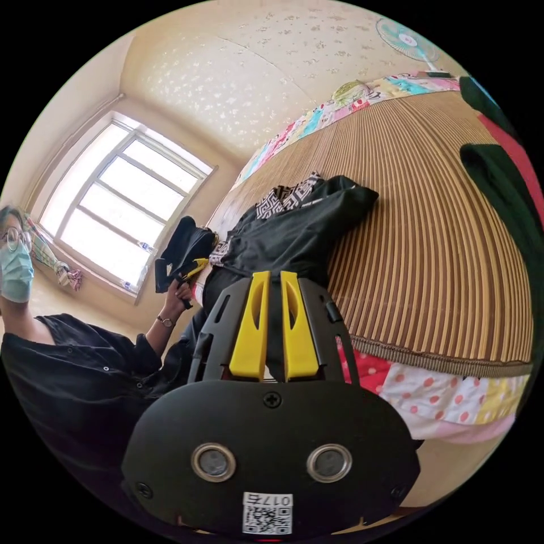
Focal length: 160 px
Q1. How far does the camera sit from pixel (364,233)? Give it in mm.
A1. 222 mm.

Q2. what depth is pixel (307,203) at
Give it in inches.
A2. 13.6 in.

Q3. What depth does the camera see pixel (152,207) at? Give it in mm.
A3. 1747 mm.

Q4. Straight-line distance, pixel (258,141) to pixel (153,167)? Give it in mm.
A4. 1620 mm.

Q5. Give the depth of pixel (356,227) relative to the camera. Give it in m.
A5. 0.237 m.

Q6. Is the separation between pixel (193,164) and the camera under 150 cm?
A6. No.

